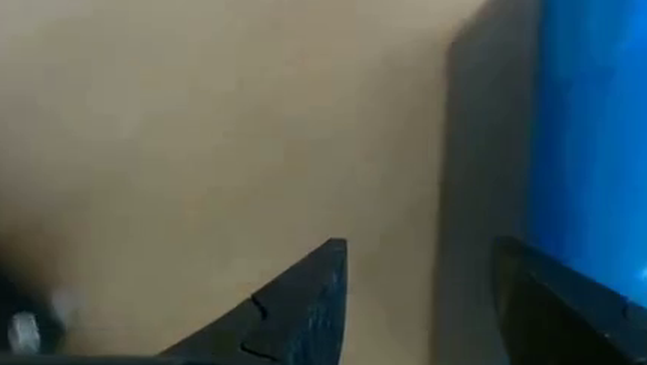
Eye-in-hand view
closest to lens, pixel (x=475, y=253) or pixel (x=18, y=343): Pixel (x=18, y=343)
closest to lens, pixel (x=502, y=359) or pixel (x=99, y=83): Pixel (x=99, y=83)
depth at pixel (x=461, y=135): 0.207 m
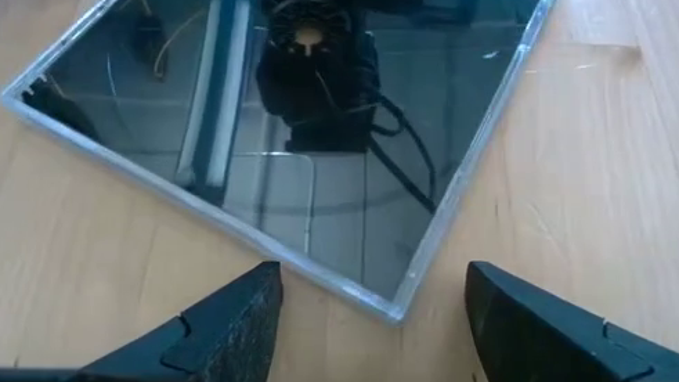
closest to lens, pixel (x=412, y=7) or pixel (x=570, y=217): Pixel (x=570, y=217)
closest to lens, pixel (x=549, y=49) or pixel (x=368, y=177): Pixel (x=368, y=177)
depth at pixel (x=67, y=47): 0.142 m
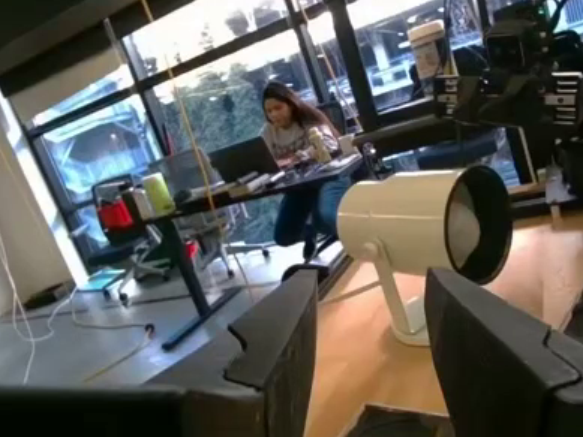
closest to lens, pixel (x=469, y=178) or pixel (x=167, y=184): Pixel (x=469, y=178)
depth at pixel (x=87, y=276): 4.820 m
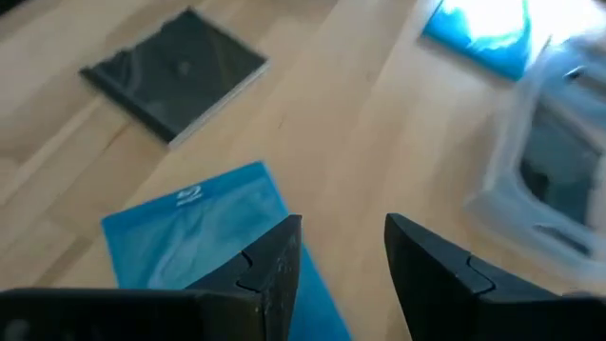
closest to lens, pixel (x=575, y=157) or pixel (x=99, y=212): Pixel (x=99, y=212)
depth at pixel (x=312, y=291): 0.237 m
